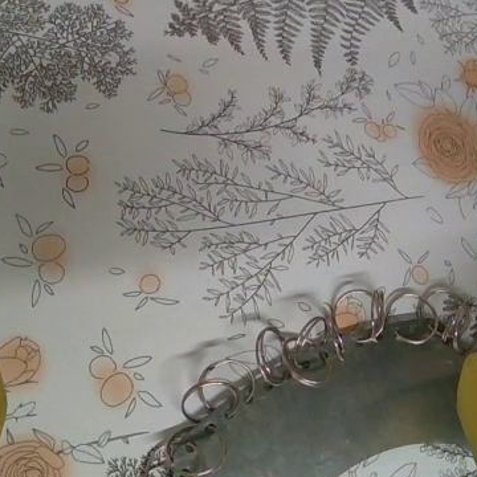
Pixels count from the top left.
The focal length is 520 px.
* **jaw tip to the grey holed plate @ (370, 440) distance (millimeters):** 156
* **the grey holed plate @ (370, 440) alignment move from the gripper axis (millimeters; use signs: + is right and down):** (61, 119)
